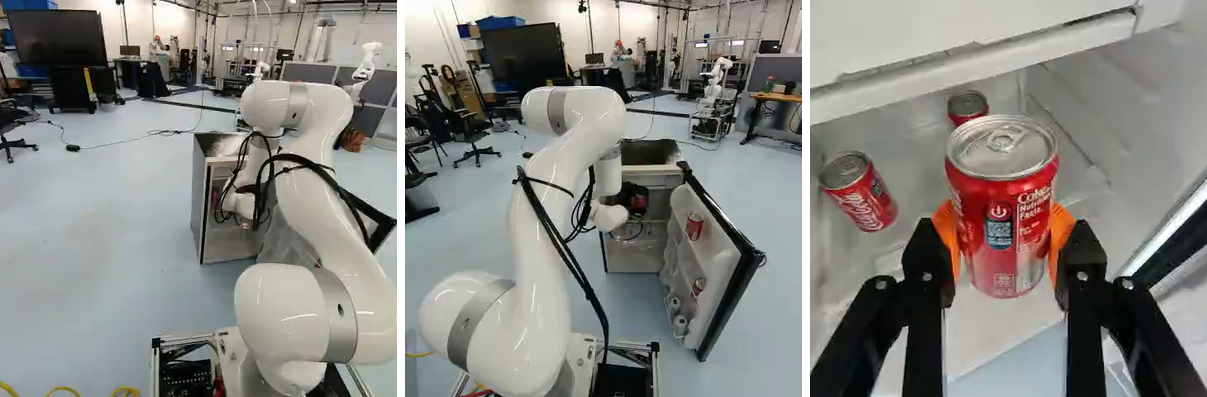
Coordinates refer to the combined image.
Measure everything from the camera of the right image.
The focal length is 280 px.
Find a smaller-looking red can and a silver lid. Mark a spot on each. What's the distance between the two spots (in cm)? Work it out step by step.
Smaller-looking red can: at (966, 109), depth: about 37.5 cm
Silver lid: at (1002, 148), depth: about 13.2 cm
Offset across the image: about 8.3 cm
Depth offset = 37.5 - 13.2 = 24.3 cm
Total distance = sqrt(offset across the image^2 + depth offset^2) = sqrt(8.3^2 + 24.3^2) = 25.7 cm
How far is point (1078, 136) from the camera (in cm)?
44.4
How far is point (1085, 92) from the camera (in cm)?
38.7
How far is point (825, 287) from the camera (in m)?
0.326
